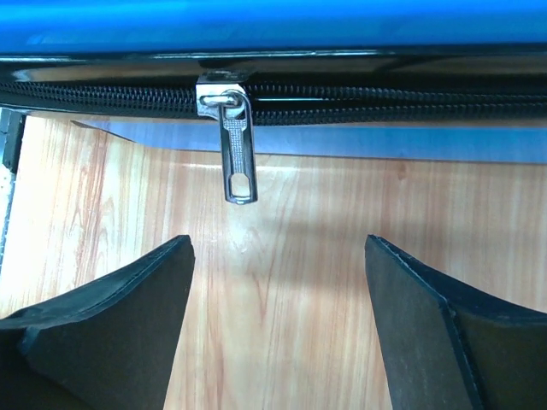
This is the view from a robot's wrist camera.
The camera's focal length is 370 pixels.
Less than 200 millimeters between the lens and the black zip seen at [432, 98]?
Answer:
yes
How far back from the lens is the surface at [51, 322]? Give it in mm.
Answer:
approx. 67 millimeters
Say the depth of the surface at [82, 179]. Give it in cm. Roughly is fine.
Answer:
approx. 25 centimeters
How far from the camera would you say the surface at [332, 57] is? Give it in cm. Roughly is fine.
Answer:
approx. 8 centimeters
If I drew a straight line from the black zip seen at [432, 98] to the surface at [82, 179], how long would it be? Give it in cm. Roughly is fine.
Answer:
approx. 23 centimeters
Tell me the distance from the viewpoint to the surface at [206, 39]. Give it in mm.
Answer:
approx. 85 millimeters
